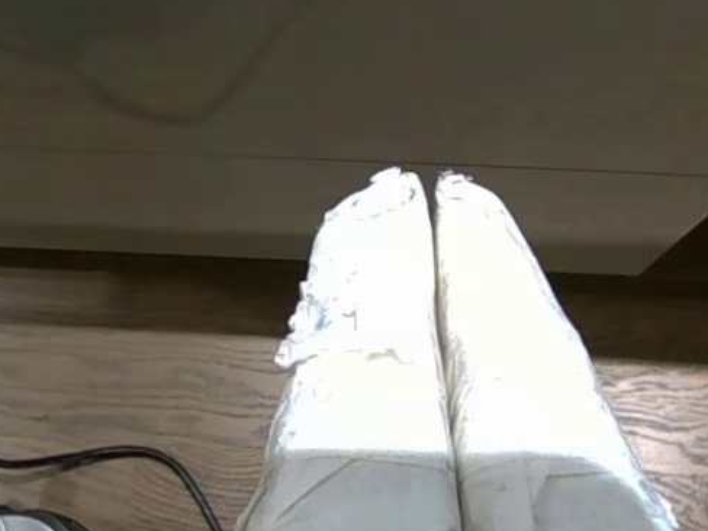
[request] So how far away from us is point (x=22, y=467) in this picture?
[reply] roughly 0.889 m
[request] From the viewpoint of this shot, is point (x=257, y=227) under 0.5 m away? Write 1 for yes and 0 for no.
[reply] 0
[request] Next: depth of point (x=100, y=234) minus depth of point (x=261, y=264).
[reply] roughly -0.144 m
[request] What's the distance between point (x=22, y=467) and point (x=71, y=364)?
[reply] roughly 0.107 m
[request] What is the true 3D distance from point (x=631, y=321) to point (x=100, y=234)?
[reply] roughly 0.507 m
